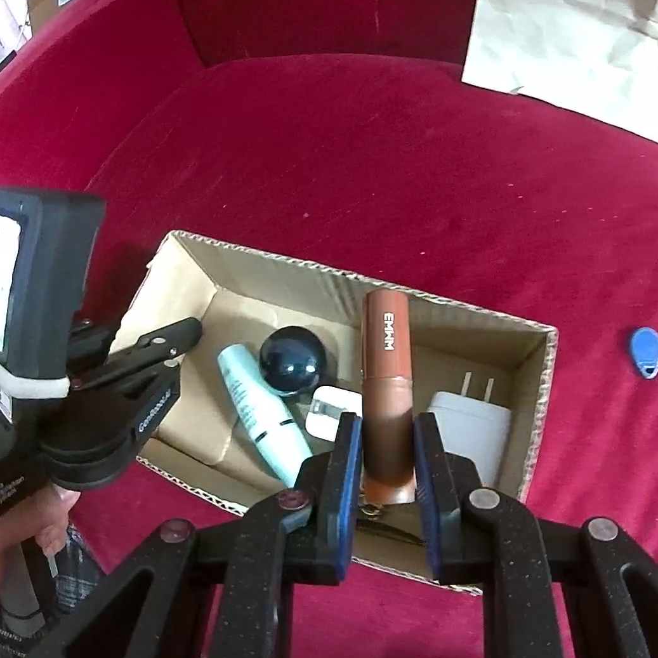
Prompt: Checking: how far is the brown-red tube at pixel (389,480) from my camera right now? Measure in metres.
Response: 0.113 m

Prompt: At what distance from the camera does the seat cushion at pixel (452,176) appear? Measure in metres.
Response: 0.270 m

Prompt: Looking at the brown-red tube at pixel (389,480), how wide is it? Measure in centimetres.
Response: 1.5 cm

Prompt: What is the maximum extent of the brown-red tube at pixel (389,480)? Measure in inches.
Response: 2.7 in

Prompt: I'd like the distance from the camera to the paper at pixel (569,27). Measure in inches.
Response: 9.5 in

